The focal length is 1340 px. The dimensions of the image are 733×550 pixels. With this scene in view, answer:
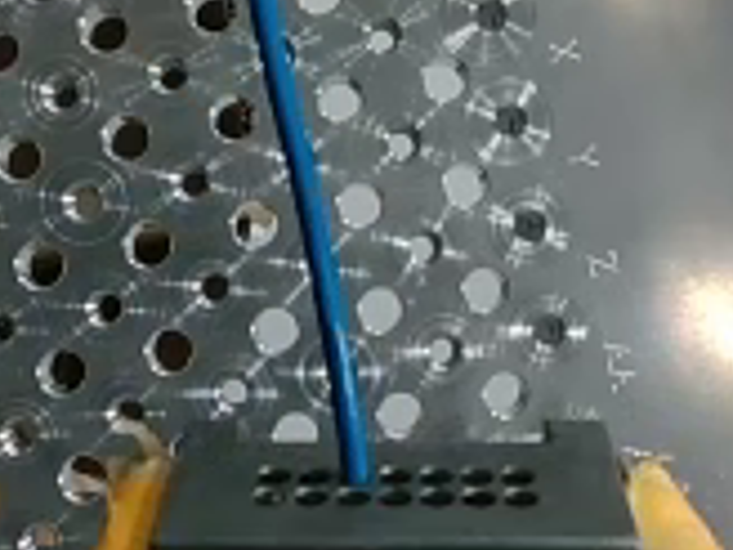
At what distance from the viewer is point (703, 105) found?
0.832ft

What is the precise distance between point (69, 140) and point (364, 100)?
5.5 cm

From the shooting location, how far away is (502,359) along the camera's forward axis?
0.25 m

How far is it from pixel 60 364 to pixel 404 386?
6.4 cm

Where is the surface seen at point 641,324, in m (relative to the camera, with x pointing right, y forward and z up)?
(0.052, 0.252, -0.009)

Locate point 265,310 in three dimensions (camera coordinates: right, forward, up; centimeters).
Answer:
(-1.9, 24.9, -0.7)

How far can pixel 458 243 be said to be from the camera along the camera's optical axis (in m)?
0.25

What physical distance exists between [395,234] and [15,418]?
0.08 metres

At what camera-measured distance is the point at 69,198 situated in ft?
0.81

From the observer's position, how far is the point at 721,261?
25.3 cm

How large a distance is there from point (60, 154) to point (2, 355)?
38 millimetres

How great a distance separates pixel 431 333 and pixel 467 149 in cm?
3.5

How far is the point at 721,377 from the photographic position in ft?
0.83

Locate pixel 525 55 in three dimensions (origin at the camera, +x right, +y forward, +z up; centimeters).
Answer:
(3.0, 25.2, 4.1)

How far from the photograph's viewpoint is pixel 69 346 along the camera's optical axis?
247 millimetres

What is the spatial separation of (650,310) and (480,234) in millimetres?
35

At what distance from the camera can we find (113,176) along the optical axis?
0.25 metres

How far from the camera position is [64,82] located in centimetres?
24.9
